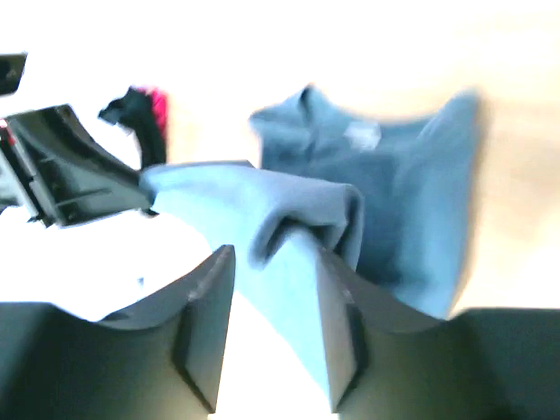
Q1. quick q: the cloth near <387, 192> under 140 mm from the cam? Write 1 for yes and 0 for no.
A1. 0

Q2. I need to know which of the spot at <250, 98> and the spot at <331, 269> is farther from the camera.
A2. The more distant is the spot at <250, 98>.

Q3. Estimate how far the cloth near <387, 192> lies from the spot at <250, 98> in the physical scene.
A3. About 217 mm.

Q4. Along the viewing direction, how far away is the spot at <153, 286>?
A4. Its depth is about 798 mm.

